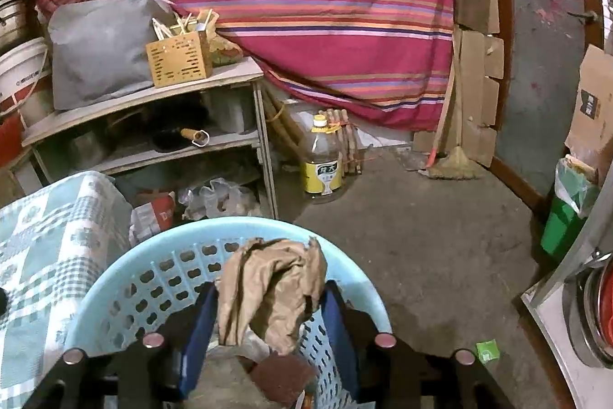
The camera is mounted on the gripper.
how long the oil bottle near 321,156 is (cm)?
I'd put the oil bottle near 321,156 at 33.5 centimetres.
